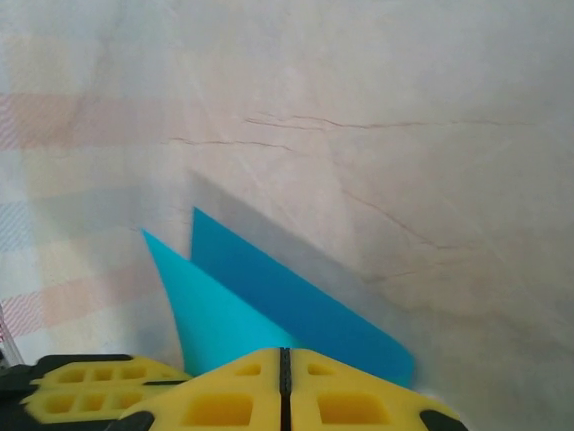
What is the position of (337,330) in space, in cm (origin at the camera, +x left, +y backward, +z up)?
(-1.4, -10.5, -3.1)

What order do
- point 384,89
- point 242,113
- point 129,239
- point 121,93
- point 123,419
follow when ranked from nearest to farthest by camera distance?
point 123,419, point 384,89, point 242,113, point 121,93, point 129,239

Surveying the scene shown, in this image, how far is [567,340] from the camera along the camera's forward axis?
0.068m

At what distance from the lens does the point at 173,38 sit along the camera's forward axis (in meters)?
0.134

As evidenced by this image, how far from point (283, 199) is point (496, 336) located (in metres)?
0.061

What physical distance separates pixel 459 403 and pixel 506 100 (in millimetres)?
62

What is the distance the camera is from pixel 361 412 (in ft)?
0.231

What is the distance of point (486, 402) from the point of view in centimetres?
8.0

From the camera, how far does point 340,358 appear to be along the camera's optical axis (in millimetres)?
106

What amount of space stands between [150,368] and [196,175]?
0.091m

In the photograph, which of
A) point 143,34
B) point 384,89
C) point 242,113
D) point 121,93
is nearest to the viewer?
point 384,89

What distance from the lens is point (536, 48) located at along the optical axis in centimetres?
6.3

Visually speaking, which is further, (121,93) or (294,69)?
(121,93)

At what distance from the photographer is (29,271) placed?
1.301 ft

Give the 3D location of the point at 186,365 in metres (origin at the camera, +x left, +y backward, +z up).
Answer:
(0.045, -0.175, -0.068)

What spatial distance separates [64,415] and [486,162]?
156 mm

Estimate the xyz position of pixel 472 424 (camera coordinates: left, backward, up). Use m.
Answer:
(-0.039, -0.083, -0.045)

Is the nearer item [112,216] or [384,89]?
[384,89]

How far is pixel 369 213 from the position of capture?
0.300ft

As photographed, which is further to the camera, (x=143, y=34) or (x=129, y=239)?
(x=129, y=239)

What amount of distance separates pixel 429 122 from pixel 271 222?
5.4 centimetres

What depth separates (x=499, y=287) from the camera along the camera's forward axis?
74 mm

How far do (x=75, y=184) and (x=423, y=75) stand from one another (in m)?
0.226
